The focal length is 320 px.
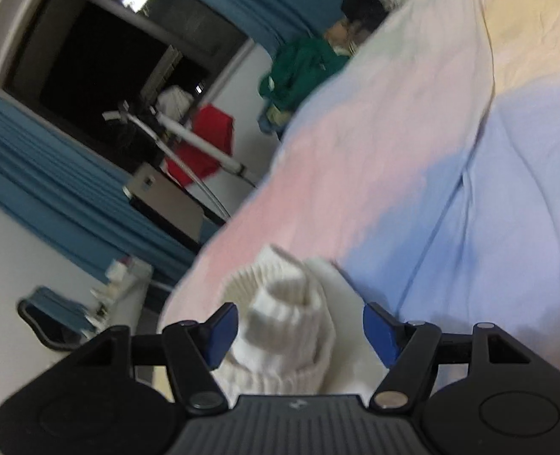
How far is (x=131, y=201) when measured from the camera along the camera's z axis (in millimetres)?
1094

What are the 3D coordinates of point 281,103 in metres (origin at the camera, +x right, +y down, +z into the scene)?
(0.002, -0.524, 1.273)

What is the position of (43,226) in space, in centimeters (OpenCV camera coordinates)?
(-173.5, -1.8, 183.6)

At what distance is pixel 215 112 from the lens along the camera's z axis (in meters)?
1.393

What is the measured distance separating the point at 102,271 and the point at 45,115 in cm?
121.2

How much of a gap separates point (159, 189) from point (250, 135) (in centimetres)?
69.6

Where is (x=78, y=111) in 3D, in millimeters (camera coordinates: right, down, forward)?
(-1413, -809, 1770)

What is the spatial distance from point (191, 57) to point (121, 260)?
4.639 ft

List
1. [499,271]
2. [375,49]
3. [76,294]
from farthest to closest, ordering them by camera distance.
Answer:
[76,294], [375,49], [499,271]

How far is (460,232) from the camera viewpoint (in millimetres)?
225

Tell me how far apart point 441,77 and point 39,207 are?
2396 mm

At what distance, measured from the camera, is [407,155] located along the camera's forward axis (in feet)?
1.097

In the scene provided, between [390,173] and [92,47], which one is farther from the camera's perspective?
[92,47]

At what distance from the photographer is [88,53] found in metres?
1.569

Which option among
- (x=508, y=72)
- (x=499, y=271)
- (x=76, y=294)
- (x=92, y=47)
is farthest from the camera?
(x=76, y=294)

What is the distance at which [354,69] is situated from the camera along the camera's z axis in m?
0.549

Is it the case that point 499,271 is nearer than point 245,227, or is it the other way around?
point 499,271

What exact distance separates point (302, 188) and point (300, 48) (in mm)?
1106

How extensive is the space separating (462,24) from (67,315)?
7.365ft

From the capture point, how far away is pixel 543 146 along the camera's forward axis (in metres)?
0.179

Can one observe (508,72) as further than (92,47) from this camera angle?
No

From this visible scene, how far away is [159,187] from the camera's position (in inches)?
50.94

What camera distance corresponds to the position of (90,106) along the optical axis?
1.776 meters
